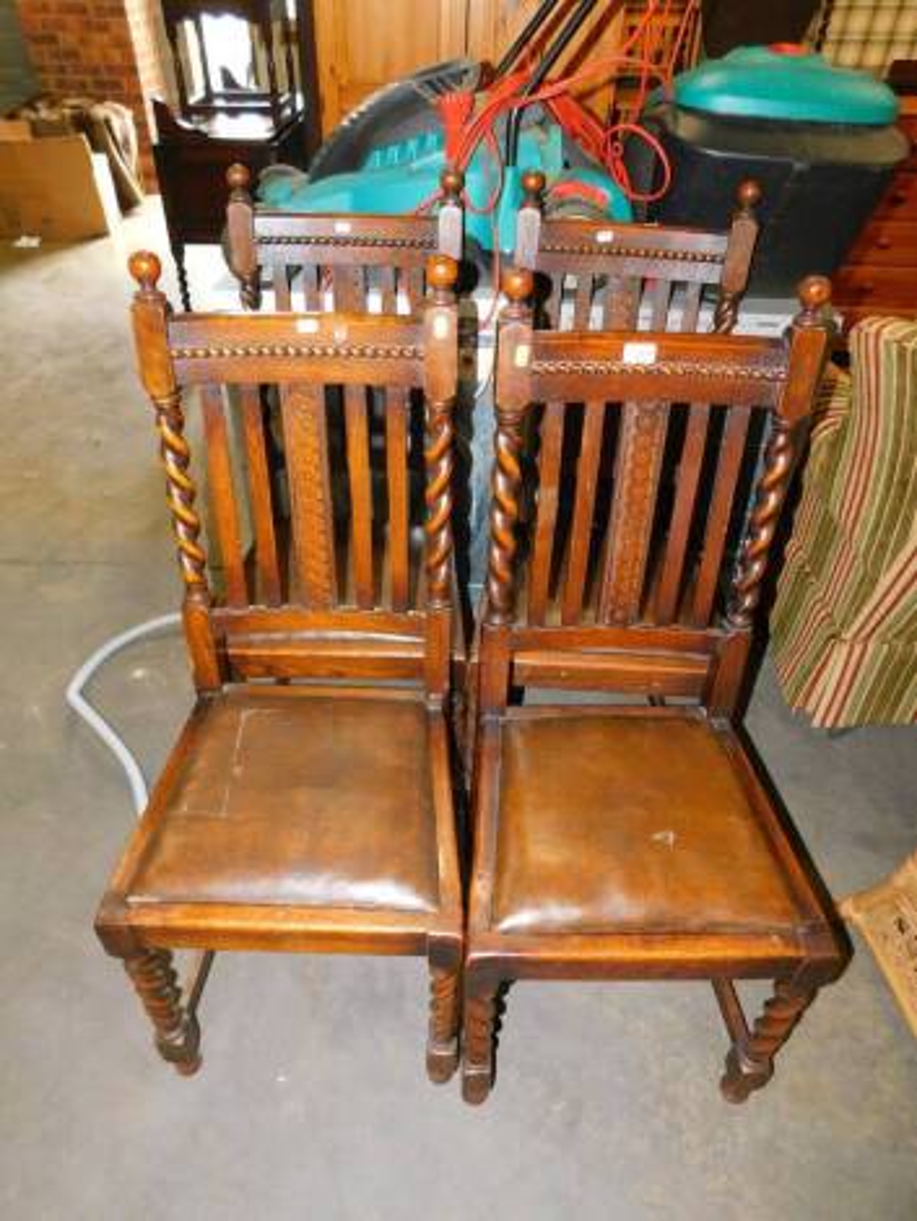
The vertical back slat @ [310, 492] lies at roughly 1.53 meters from the camera.
The scene depth at the spot at pixel [806, 806] is 2.10 meters.
The front-to-back separation from the upholstered cushion @ [300, 806] back to the spot at pixel [863, 1009] is 0.29 meters.
The distance from the camera to the spot at pixel [474, 367] comes out to 2.09 meters.
The distance between the lens and the spot at pixel [245, 1050] is 1.69 meters.
The vector from the upholstered cushion @ [300, 806] to the vertical back slat @ [310, 492] has a length of 0.42 meters.
